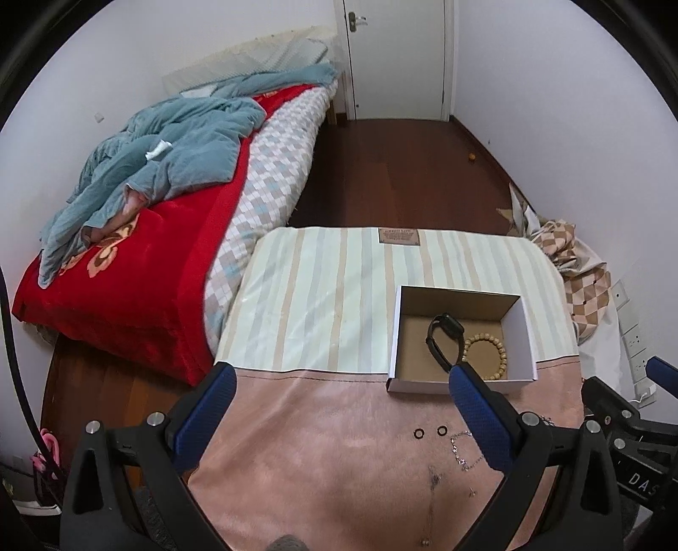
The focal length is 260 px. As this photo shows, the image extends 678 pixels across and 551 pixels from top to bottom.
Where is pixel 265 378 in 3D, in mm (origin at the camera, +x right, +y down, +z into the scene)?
(-104, 127, 337)

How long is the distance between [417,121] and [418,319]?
224.9 centimetres

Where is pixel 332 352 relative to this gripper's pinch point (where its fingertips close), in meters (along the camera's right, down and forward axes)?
(-0.011, 0.055, 0.222)

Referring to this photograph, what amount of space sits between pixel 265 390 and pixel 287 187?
485 mm

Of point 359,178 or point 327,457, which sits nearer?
point 327,457

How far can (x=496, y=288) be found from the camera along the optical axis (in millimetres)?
383

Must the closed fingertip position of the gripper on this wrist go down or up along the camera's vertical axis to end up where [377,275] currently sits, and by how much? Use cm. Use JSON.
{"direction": "up", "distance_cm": 5.5}

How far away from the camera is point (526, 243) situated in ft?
1.41

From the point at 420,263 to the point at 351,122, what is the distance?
2.08 m

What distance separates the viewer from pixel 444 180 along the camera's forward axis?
1.33m

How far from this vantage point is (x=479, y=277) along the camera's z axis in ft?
1.31

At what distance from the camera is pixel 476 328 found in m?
0.35

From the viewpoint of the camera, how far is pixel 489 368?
31.1 centimetres

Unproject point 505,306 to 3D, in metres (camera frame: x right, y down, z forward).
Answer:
(0.235, 0.027, 0.316)

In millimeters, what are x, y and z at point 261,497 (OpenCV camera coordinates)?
(-101, 267, 240)

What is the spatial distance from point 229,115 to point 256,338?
0.75 m

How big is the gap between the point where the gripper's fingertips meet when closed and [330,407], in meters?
0.21

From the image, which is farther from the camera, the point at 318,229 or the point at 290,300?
the point at 318,229

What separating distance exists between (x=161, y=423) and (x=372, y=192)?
4.527ft

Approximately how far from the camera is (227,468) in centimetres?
26.1

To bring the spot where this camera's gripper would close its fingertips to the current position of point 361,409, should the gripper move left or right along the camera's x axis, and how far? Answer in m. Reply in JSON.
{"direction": "right", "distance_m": 0.027}

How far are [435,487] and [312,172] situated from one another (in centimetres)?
158.8

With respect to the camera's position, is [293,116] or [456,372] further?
[293,116]

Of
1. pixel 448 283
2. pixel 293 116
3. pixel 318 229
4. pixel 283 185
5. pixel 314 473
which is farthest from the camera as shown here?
pixel 293 116

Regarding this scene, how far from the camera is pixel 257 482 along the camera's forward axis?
0.829 ft

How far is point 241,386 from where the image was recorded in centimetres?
33.3

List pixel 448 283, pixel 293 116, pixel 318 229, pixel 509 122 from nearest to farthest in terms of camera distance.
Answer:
pixel 448 283, pixel 318 229, pixel 293 116, pixel 509 122
